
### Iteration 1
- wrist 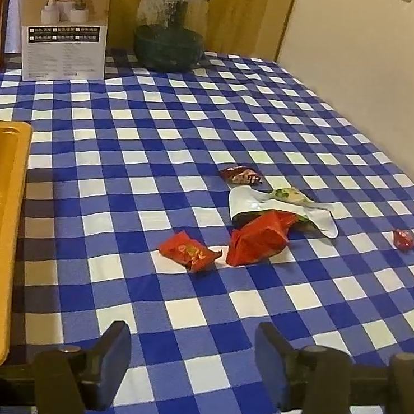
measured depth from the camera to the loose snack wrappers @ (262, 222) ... 370 millimetres
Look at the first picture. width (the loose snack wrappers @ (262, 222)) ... 38 millimetres

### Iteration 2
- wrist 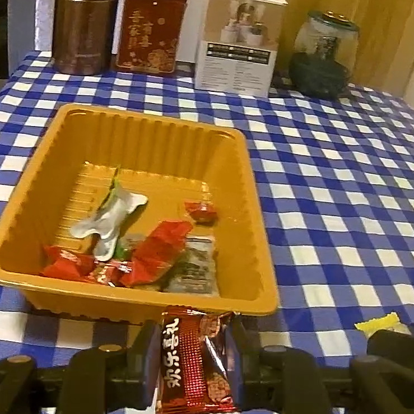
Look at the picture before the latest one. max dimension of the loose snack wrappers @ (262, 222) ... 70 millimetres
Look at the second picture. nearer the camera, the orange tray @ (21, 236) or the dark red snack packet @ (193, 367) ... the dark red snack packet
